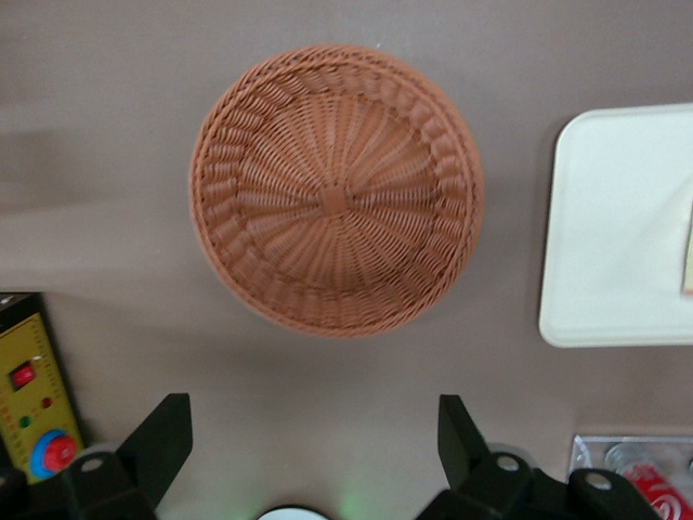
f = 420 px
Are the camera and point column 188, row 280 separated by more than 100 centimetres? No.
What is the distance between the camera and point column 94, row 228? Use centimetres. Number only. 50.3
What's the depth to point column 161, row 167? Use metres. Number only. 0.471
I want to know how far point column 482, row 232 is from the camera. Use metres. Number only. 0.469
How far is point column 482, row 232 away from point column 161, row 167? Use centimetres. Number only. 36.7
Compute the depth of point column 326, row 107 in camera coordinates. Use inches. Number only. 16.6
